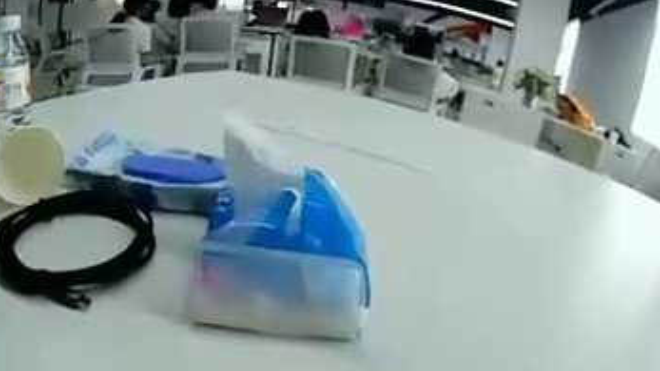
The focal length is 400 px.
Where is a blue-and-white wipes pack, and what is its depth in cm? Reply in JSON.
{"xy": [284, 250], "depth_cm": 21.9}
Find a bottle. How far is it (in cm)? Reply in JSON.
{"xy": [10, 56], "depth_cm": 36.5}
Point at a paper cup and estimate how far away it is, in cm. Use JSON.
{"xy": [27, 164], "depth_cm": 31.7}
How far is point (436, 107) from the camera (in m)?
2.885
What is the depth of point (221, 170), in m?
0.394
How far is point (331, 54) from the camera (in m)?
2.693
